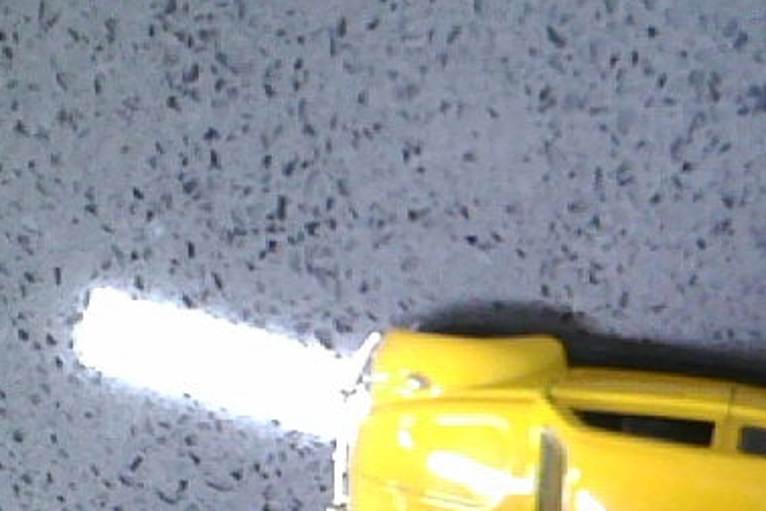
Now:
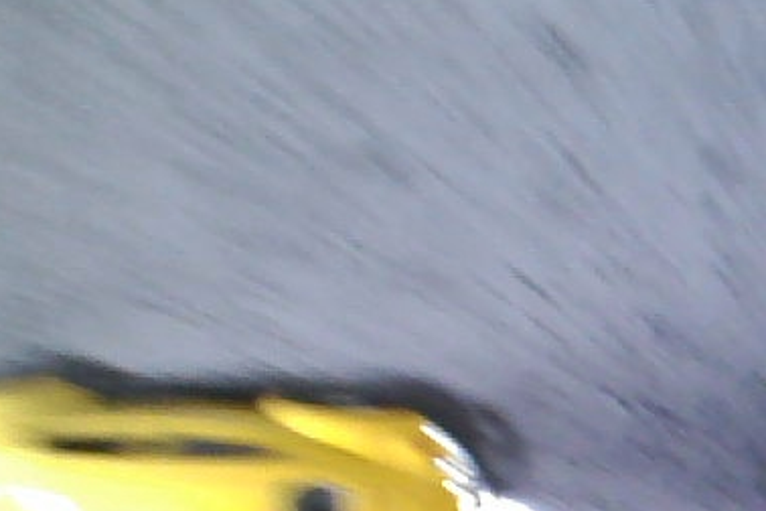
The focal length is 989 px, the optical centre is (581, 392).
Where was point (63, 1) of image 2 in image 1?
out of view
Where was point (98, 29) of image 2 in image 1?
out of view
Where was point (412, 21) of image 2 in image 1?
out of view
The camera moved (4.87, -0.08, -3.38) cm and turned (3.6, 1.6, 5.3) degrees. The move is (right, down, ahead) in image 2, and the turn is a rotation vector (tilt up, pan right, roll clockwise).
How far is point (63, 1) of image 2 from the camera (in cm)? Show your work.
Same point in image 1: out of view, so can't triangulate
Depth by eye ≈ 19.2 cm
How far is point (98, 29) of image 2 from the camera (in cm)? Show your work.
Same point in image 1: out of view, so can't triangulate
Depth by eye ≈ 19.2 cm
